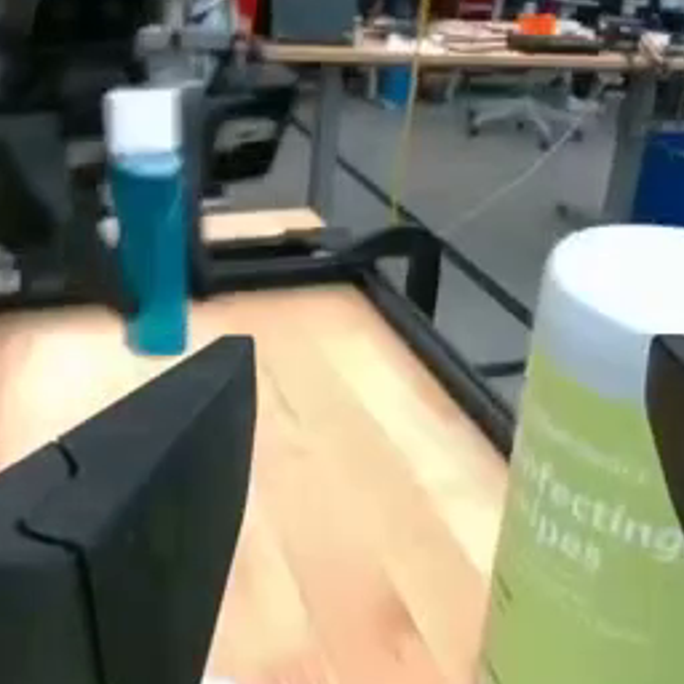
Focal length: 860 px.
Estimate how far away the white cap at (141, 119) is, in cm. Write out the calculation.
True size ≈ 2.4 cm
Edge pixels: (104, 123), (179, 117)
Size in the image = sqrt((179 - 104)^2 + (123 - 117)^2) = 75 px
Depth = focal length * true size / size in the image = 860 * 2.4 / 75 = 27.5 cm
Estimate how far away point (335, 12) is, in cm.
233.7
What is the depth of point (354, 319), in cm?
71.2
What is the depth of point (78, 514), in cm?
6.2
